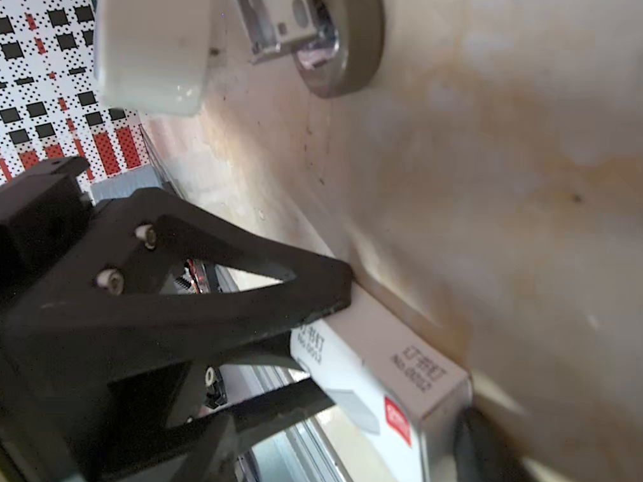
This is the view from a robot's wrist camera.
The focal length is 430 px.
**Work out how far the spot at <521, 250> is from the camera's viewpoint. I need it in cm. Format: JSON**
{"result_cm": 6.8}

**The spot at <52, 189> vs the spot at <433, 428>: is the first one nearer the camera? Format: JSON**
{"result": false}

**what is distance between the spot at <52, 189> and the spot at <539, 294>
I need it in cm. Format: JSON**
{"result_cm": 12.8}

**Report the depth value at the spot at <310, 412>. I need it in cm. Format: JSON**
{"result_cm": 13.4}

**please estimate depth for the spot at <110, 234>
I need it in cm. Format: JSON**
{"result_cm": 12.9}

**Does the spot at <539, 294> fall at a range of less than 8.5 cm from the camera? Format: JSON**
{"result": true}

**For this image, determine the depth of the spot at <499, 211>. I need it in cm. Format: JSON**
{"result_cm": 6.8}

